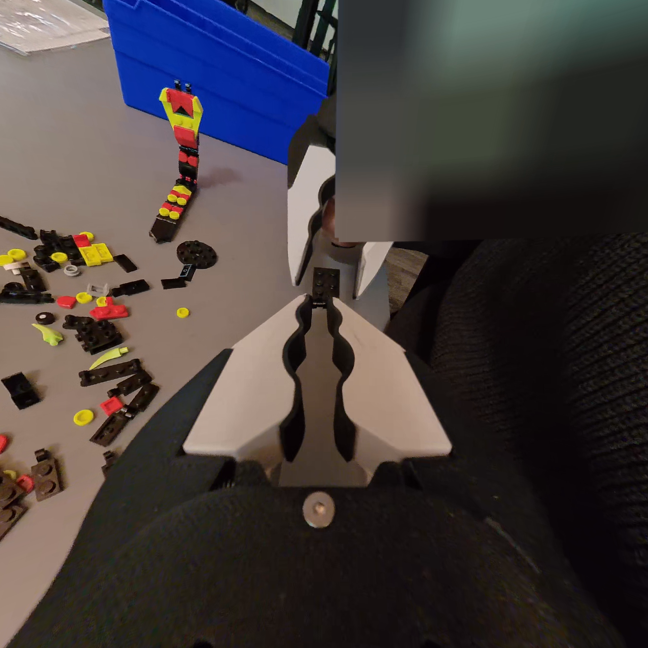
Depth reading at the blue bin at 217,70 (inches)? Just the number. 12.1
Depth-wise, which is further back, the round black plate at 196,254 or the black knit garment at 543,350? round black plate
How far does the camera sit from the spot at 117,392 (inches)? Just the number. 6.1
